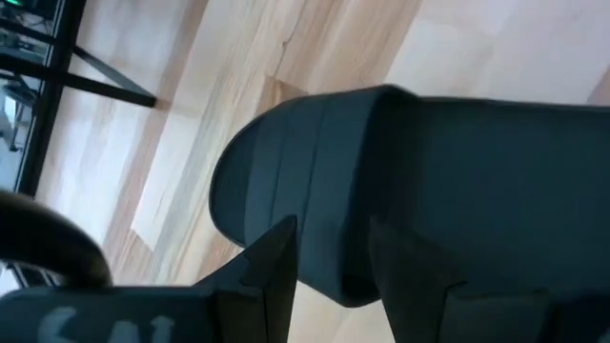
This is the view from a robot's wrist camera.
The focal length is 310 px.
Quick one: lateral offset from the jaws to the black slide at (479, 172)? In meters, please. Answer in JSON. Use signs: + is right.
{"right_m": 0.059}
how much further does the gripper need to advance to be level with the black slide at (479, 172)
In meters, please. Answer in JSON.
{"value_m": 0.019}
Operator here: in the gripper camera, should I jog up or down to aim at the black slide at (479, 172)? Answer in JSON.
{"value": "up"}
